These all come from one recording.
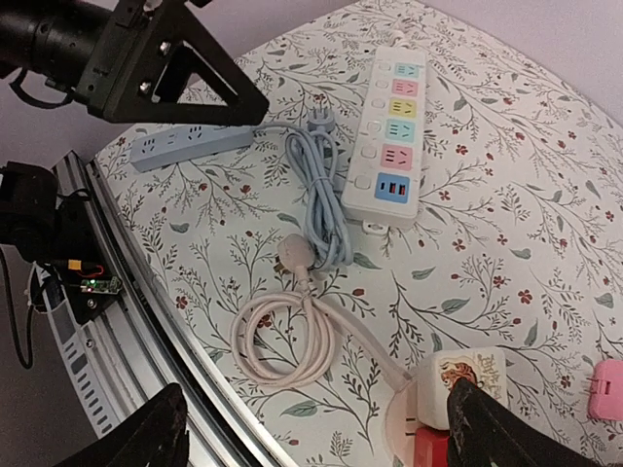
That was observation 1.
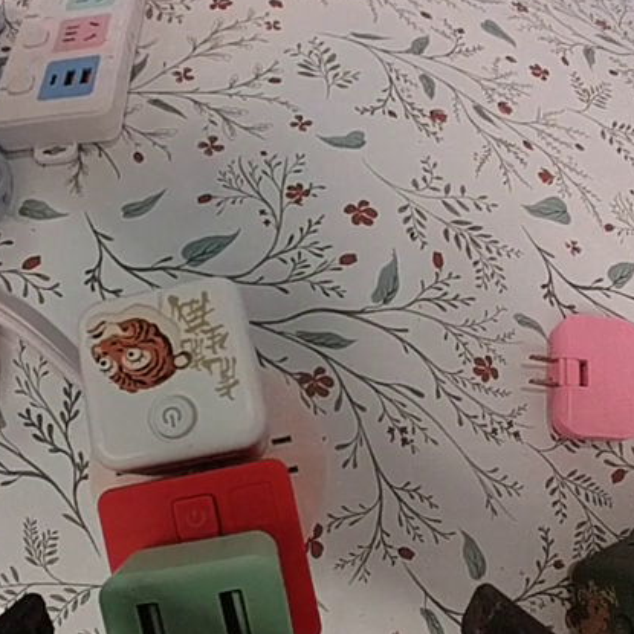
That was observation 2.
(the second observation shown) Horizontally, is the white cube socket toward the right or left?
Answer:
left
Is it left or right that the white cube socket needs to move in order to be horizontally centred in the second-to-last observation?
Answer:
left
